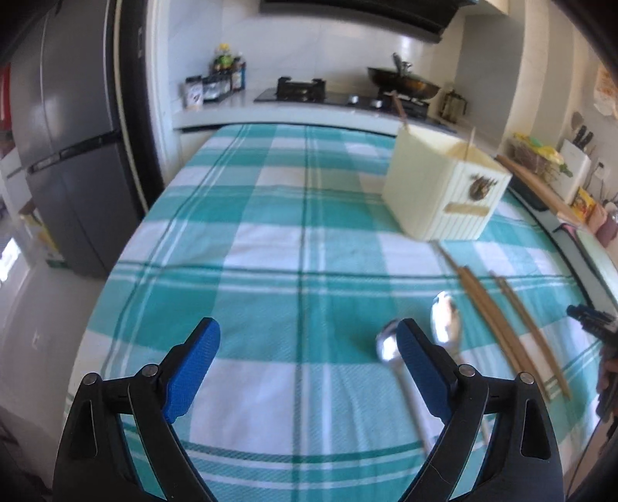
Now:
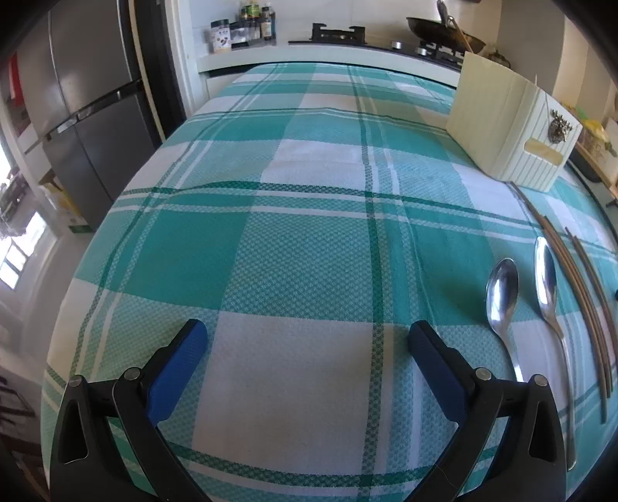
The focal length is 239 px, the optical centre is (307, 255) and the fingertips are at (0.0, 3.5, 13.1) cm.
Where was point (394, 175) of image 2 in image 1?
[322, 255]
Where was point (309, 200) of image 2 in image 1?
[257, 281]
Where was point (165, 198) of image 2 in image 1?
[156, 273]
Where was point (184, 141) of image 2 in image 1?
[164, 218]
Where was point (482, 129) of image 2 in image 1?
[407, 199]
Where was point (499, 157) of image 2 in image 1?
[421, 222]
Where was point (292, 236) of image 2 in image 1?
[246, 308]
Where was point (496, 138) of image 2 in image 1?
[417, 208]
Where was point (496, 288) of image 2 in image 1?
[386, 340]
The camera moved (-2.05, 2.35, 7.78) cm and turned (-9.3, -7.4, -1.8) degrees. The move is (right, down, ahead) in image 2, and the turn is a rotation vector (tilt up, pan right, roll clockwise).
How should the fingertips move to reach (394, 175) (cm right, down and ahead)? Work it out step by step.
Same point in image 1: (322, 255)
Lens distortion: too large to triangulate
Depth ≈ 18.3 cm
Right of the camera ≈ 7.3 cm
Down from the camera ≈ -6.7 cm
Offset = (right, down, depth) − fingertips = (7.3, -6.7, 18.3) − (0.0, 3.5, 13.1) = (7.3, -10.2, 5.2) cm
Would the fingertips close on that exact spot? no
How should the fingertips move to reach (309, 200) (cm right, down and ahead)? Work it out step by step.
Same point in image 1: (257, 281)
Lens distortion: small
Corrected for the turn = (257, 281) rotated by (9.3, 7.4, 1.8) degrees = (289, 241)
Shift in y = 241 − 200 = 41 px
Pixels from centre = 241 − 255 = -14 px
Depth = (focal length × move down − pixels from centre × move ahead) / shift = (239 × 2.35 − (-14) × 7.78) / 41 = (561.65 − (-108.92)) / 41 = 670.57 / 41 = 16.4 cm
Right of the camera = (x − centre x) × depth / focal length = (309 − 307) × 16.4 / 239 = 0.1 cm
Down from the camera = (y − centre y) × depth / focal length = (200 − 255) × 16.4 / 239 = -3.8 cm
Offset = (right, down, depth) − fingertips = (0.1, -3.8, 16.4) − (0.0, 3.5, 13.1) = (0.1, -7.3, 3.3) cm
Would the fingertips close on that exact spot? no
